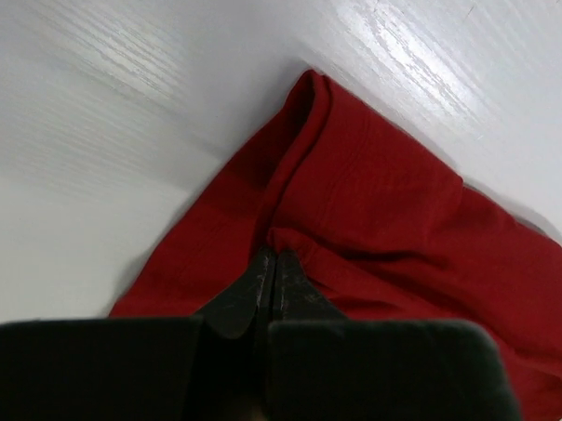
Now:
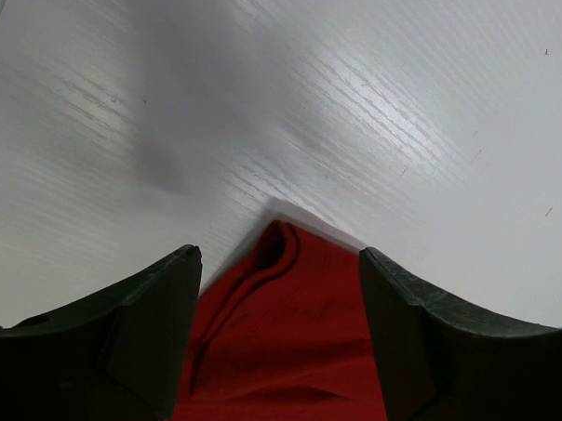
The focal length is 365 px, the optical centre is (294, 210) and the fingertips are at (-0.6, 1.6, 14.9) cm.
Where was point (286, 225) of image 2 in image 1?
[321, 78]
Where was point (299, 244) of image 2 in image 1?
[331, 104]
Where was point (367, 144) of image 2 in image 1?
out of view
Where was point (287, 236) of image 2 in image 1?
[318, 92]
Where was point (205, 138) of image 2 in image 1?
out of view
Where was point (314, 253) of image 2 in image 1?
[349, 116]
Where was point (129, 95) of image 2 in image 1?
out of view
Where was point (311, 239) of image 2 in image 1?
[348, 100]
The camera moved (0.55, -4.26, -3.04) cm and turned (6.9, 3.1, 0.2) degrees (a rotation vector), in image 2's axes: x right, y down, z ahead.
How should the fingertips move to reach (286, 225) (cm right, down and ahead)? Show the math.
Same point in image 1: (321, 78)
Lens distortion: small
Without the rotation = (321, 78) rotated by (-6.9, -3.1, -0.2) degrees = (300, 126)
Disparity in y = 126 - 225 = -99 px
Pixels from centre = 126 - 210 = -84 px
Depth = (focal length * move down - pixels from centre * move ahead) / disparity = (365 * (-4.26) - (-84) * (-3.04)) / (-99) = (-1554.9 - 255.36) / (-99) = -1810.26 / (-99) = 18.3 cm
Right of the camera = (x - centre x) * depth / focal length = (286 - 294) * 18.3 / 365 = -0.4 cm
Down from the camera = (y - centre y) * depth / focal length = (225 - 210) * 18.3 / 365 = 0.8 cm
Offset = (right, down, depth) - fingertips = (-0.4, 0.8, 18.3) - (-0.6, 1.6, 14.9) = (0.2, -0.8, 3.4) cm
Between the fingers? no
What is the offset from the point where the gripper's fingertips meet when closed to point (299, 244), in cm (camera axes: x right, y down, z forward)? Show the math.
Same point in image 1: (331, 104)
Lens distortion: small
Without the rotation = (331, 104) rotated by (-6.9, -3.1, -0.2) degrees = (310, 151)
Disparity in y = 151 - 244 = -93 px
Pixels from centre = 151 - 210 = -59 px
Depth = (focal length * move down - pixels from centre * move ahead) / disparity = (365 * (-4.26) - (-59) * (-3.04)) / (-93) = (-1554.9 - 179.36) / (-93) = -1734.26 / (-93) = 18.6 cm
Right of the camera = (x - centre x) * depth / focal length = (299 - 294) * 18.6 / 365 = 0.3 cm
Down from the camera = (y - centre y) * depth / focal length = (244 - 210) * 18.6 / 365 = 1.7 cm
Offset = (right, down, depth) - fingertips = (0.3, 1.7, 18.6) - (-0.6, 1.6, 14.9) = (0.9, 0.1, 3.7) cm
Between the fingers? no
